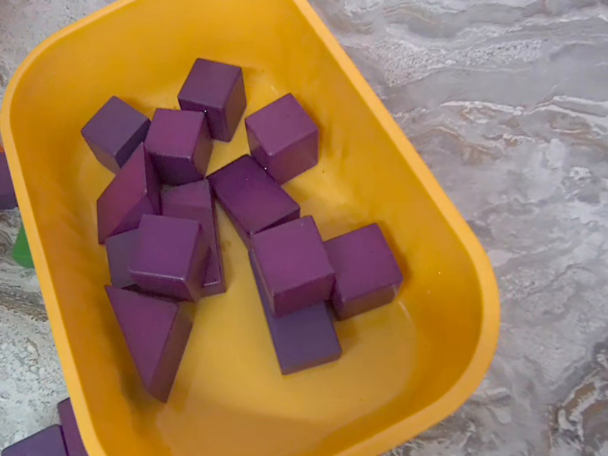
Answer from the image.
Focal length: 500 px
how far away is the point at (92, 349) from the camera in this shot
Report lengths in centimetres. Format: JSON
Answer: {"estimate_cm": 20.2}
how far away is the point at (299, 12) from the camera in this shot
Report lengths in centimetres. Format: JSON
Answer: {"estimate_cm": 26.1}
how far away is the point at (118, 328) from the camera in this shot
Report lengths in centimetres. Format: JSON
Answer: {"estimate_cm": 24.2}
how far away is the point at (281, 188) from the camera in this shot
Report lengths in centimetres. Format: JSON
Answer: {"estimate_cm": 26.7}
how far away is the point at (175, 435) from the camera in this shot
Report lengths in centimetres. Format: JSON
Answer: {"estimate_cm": 22.5}
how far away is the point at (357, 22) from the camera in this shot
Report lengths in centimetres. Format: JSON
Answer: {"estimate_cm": 34.8}
